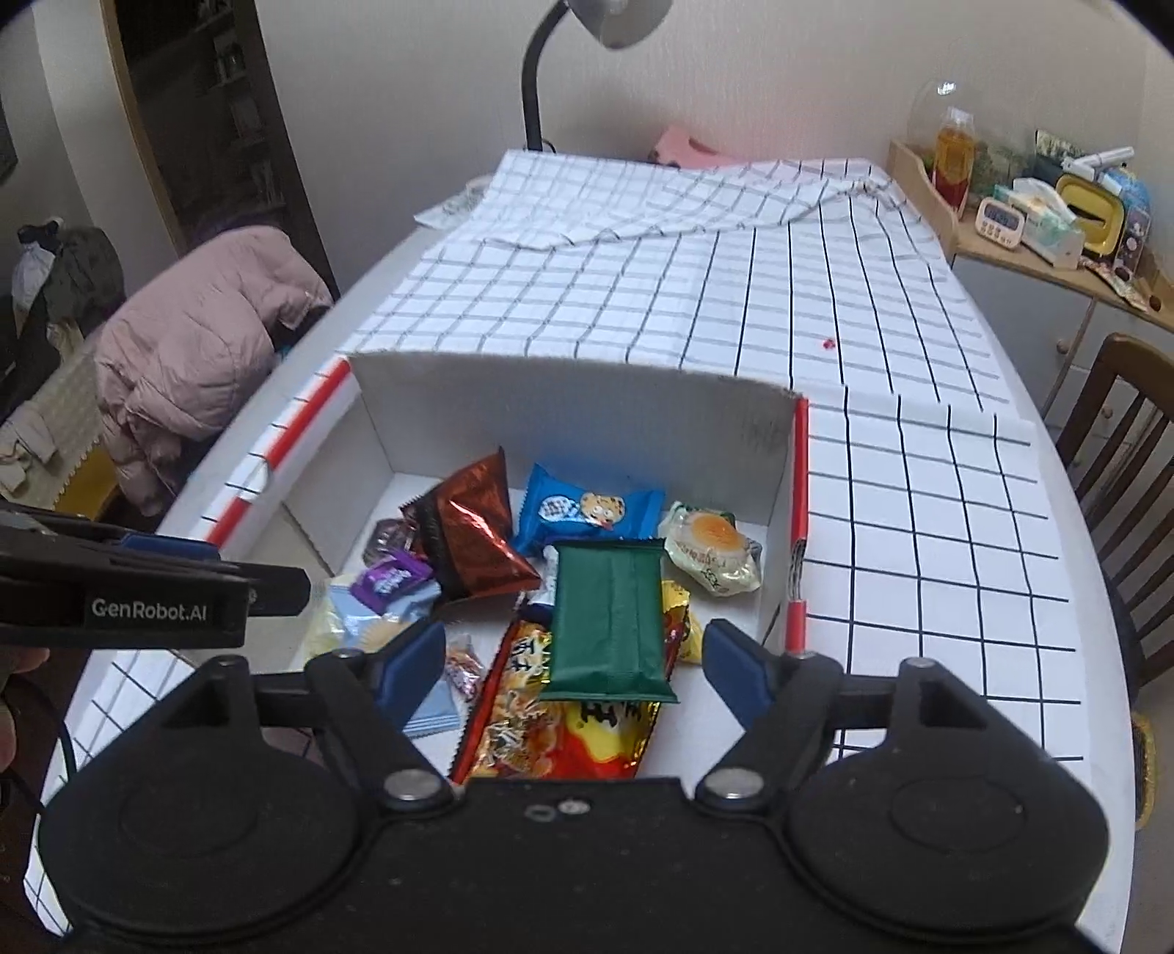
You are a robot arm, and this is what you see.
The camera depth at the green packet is 22.7 centimeters.
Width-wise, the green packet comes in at 4.7 centimeters.
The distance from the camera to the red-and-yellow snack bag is 20.9 centimeters.
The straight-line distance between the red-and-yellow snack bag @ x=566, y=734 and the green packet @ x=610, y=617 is 5.3 centimeters.
